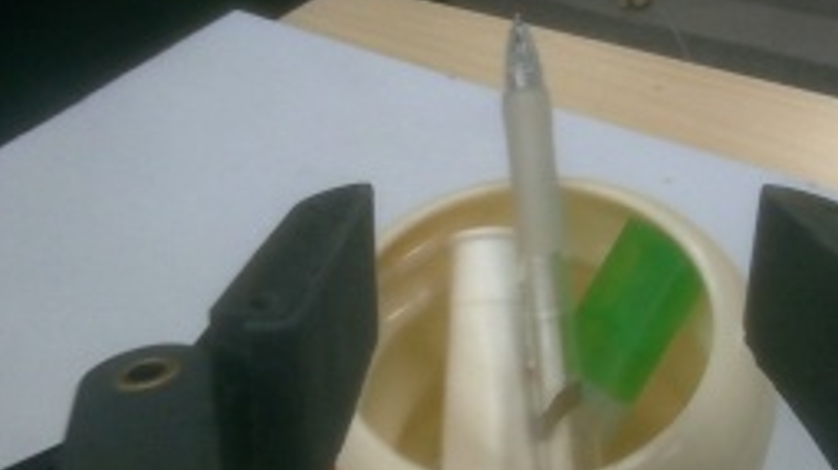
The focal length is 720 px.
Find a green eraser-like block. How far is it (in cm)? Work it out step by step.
Location: (645, 284)
Opposite edges: (589, 286), (671, 334)
Size in the image = sqrt((671 - 589)^2 + (334 - 286)^2) = 95 px
True size: about 2.3 cm
Depth = focal length * true size / size in the image = 720 * 2.3 / 95 = 17.4 cm
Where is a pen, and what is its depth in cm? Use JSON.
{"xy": [543, 287], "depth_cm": 16.3}
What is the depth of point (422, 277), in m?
0.179
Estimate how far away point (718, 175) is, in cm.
31.8
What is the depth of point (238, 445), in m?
0.069
